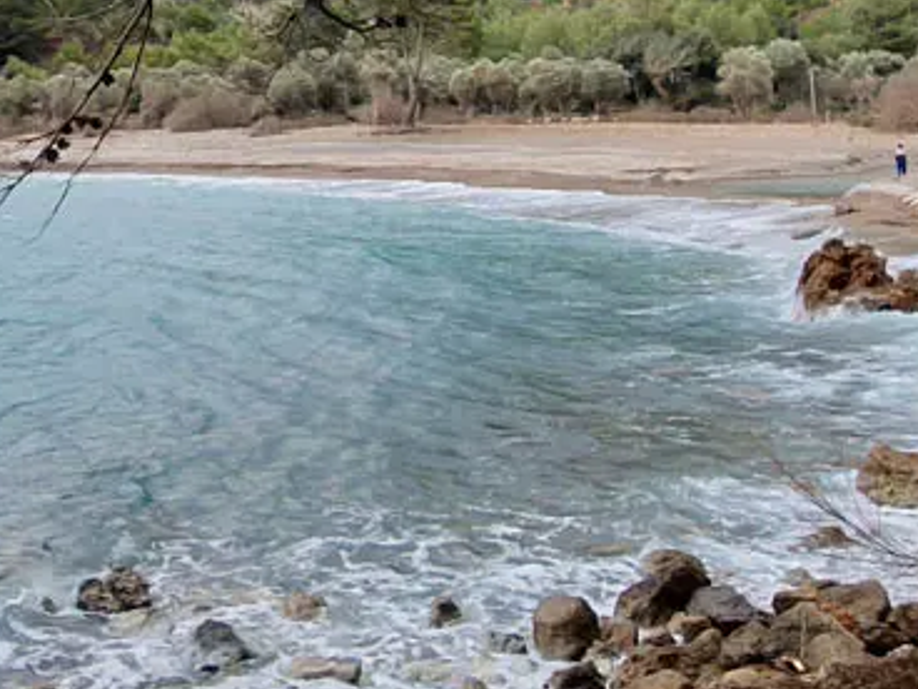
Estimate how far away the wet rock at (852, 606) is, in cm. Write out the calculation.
Edges: (812, 599), (890, 599)
Actual span ≈ 31.2 cm
Span in pixels = 890 − 812 = 78 px
Focal length ≈ 1250 px
Depth = focal length × actual span / span in pixels = 1250 × 31.2 / 78 = 500.0 cm
